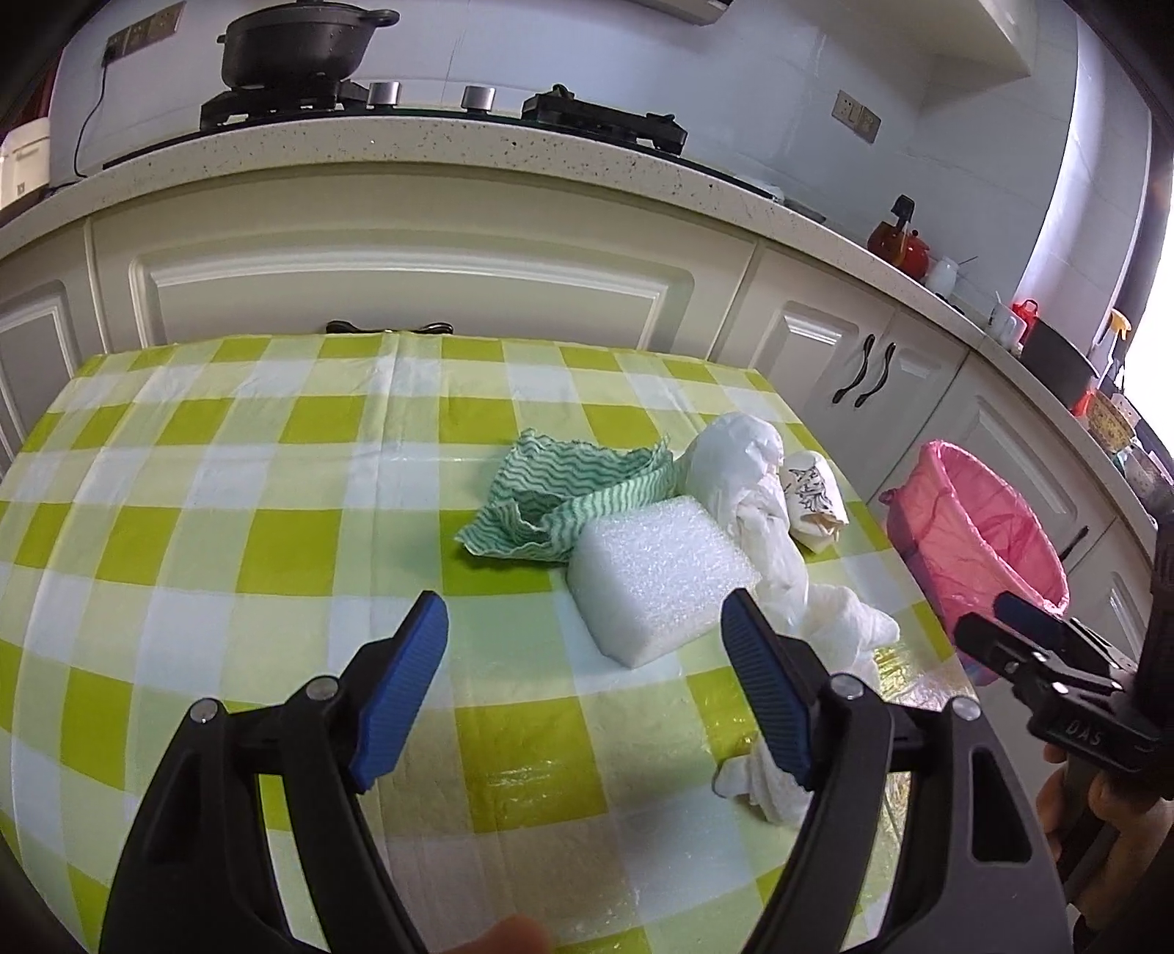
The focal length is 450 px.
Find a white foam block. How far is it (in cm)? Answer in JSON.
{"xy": [650, 574], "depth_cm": 19.0}
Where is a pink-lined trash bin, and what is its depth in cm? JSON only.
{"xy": [968, 538], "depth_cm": 26.5}
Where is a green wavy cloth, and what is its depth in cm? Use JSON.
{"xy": [572, 472], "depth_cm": 28.1}
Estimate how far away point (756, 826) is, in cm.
15.5
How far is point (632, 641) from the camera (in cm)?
18.7
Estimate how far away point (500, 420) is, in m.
0.32
